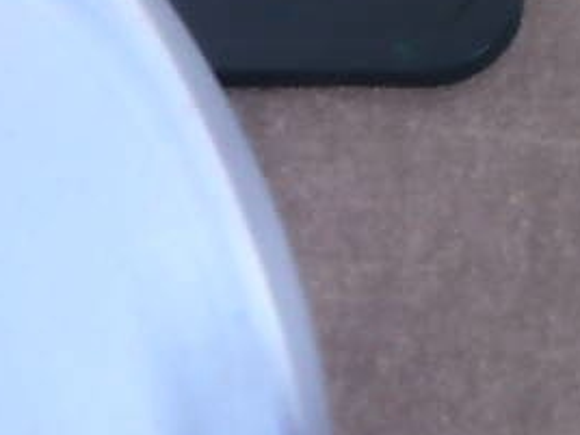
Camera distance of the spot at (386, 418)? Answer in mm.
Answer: Around 253 mm.
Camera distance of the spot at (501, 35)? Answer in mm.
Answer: Around 270 mm.
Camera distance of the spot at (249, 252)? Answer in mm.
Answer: Around 96 mm.
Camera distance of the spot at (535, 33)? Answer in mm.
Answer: Around 274 mm.
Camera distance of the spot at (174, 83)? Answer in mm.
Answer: Around 95 mm.
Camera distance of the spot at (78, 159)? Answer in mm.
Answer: Around 142 mm.
